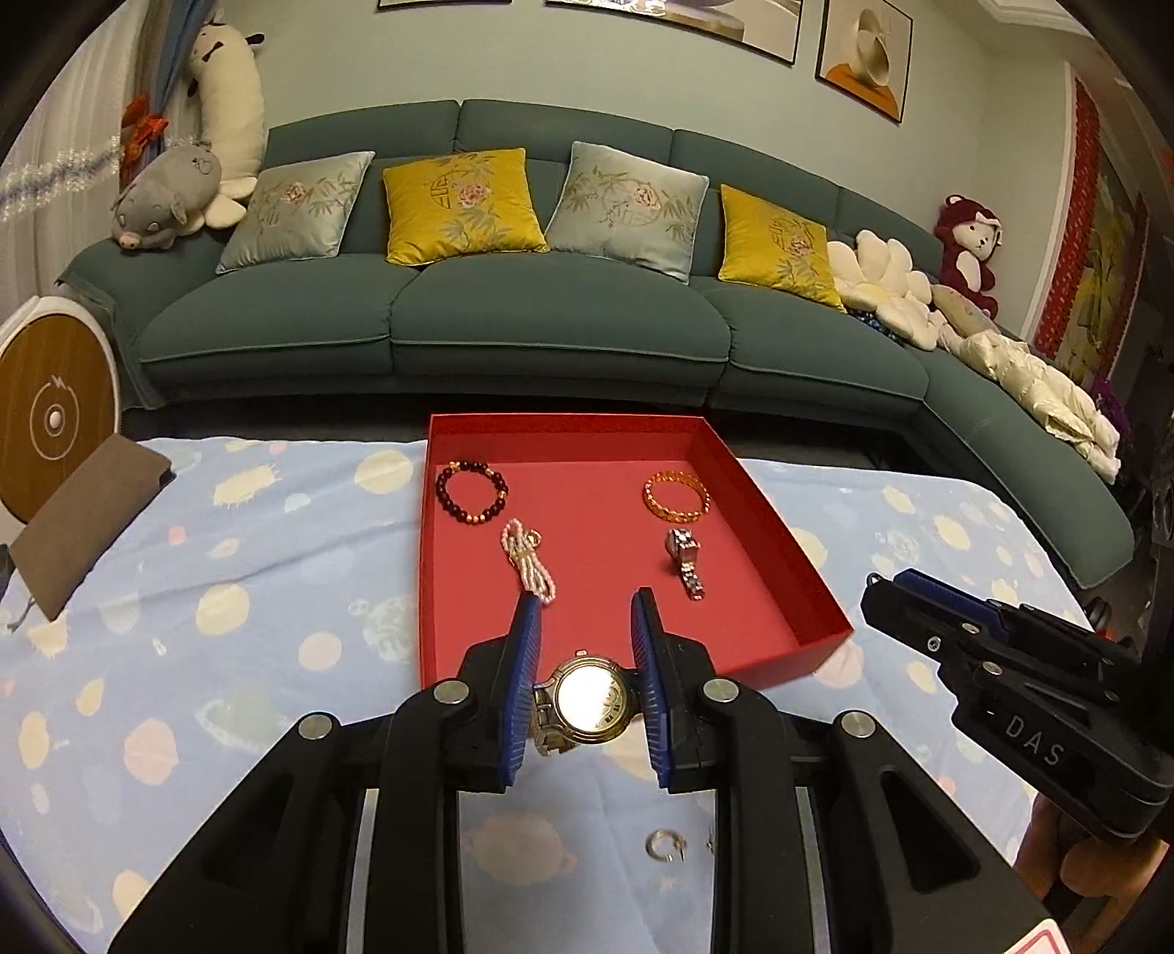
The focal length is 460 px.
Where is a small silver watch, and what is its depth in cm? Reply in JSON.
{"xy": [684, 560], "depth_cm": 31.1}
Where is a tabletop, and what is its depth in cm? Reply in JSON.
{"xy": [221, 588], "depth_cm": 23.2}
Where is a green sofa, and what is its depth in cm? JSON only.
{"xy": [551, 316], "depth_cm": 82.9}
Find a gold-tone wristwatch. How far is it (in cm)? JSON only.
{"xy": [591, 701], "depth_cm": 9.9}
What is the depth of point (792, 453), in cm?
124.8
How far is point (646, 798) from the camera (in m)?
0.190
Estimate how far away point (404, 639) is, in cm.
24.1
